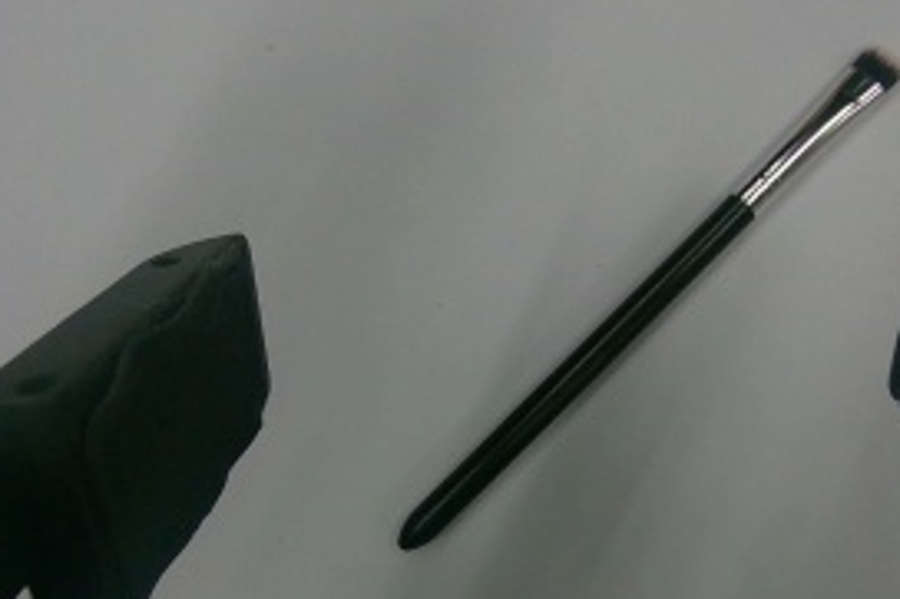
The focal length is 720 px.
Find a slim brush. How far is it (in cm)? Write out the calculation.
Location: (640, 309)
Opposite edges: (401, 546), (887, 60)
Apparent size = √((887 - 401)² + (546 - 60)²) = 687 px
True size ≈ 15.5 cm
Distance = focal length · true size / apparent size = 720 · 15.5 / 687 = 16.2 cm
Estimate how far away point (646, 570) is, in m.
0.156
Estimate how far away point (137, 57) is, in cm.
17.1
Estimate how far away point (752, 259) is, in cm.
16.1
